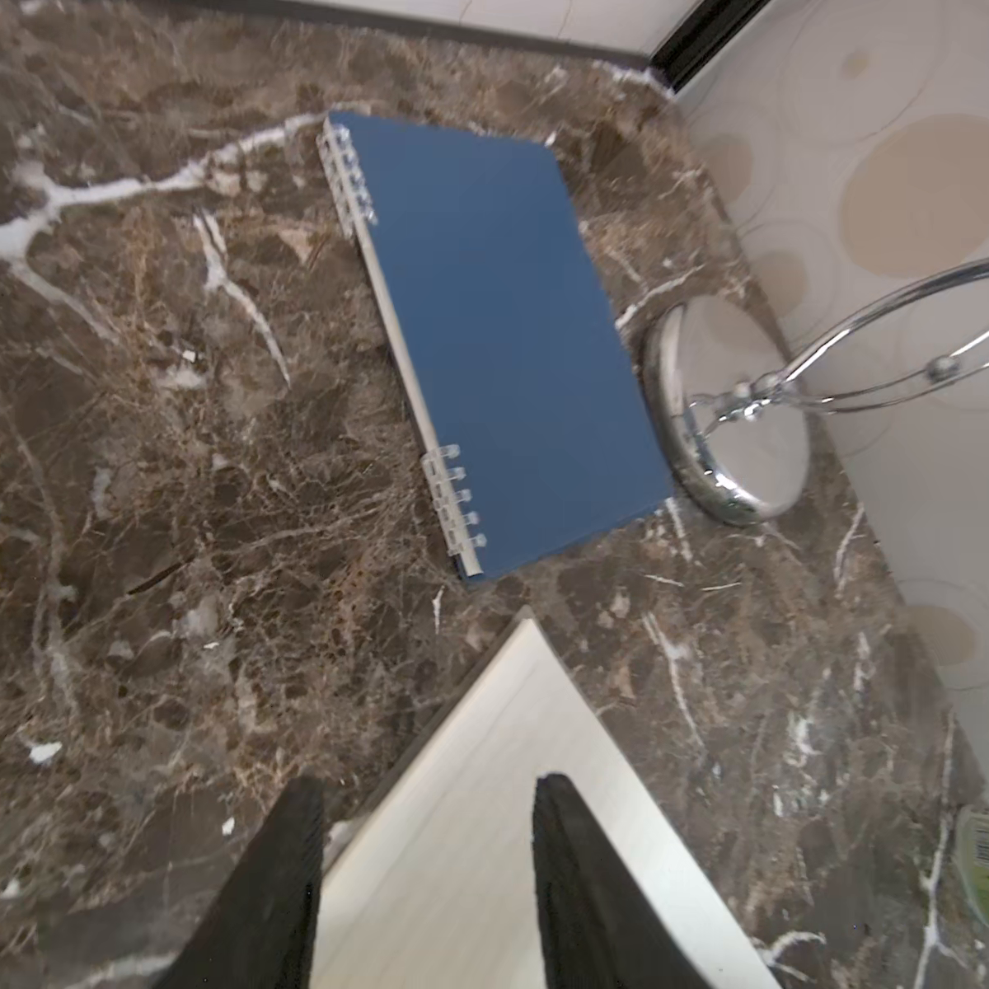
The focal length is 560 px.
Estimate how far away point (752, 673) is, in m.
0.33
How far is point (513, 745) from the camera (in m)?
0.23
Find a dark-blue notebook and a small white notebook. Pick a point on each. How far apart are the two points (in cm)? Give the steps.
Dark-blue notebook: pixel (545, 468), depth ~ 26.8 cm
Small white notebook: pixel (429, 904), depth ~ 19.8 cm
Offset in the image plane ~ 15.9 cm
Depth offset = 26.8 - 19.8 = 7.0 cm
Distance = sqrt(offset in the image plane**2 + depth offset**2) = sqrt(15.9**2 + 7.0**2) = 17.4 cm
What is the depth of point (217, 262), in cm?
21.7
